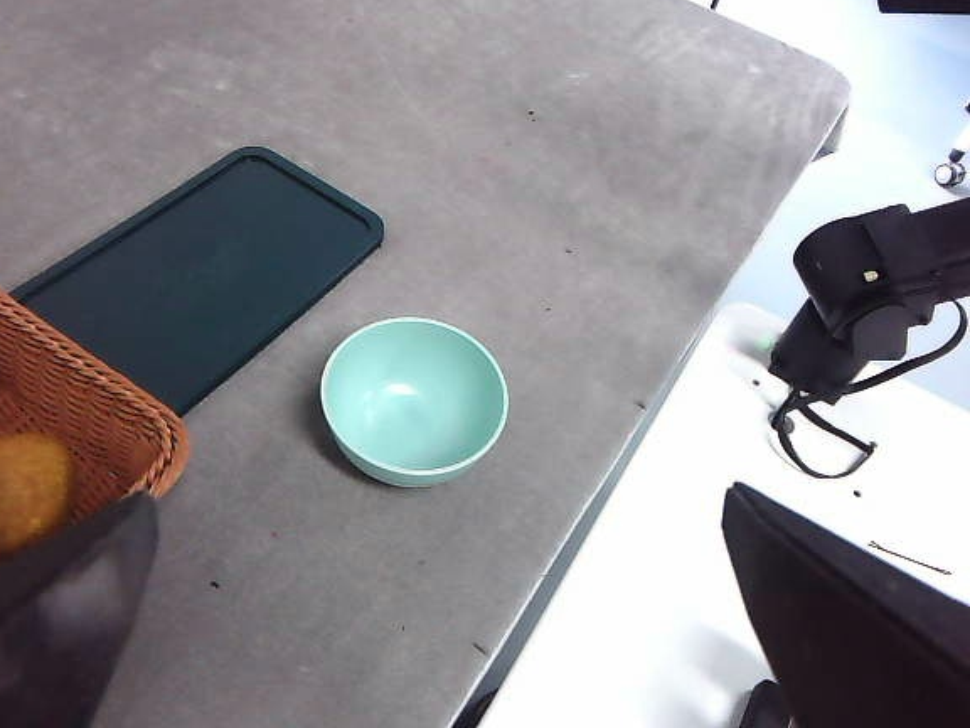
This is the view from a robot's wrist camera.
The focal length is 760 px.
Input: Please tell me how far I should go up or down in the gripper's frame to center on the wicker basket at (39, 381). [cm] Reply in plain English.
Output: It's 13.0 cm down.
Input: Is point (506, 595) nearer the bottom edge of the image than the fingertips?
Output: Yes.
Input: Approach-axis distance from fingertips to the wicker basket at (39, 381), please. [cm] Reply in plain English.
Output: Approx. 33.1 cm.
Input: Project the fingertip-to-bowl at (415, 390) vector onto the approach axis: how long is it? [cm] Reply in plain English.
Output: Roughly 38.6 cm ahead of the tips.
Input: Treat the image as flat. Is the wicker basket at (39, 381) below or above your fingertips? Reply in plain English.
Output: The wicker basket at (39, 381) appears above the fingertips in the image.
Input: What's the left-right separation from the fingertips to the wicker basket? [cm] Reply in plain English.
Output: I'd say 25.3 cm to the left.
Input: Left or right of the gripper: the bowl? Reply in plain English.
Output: It's left for the bowl.
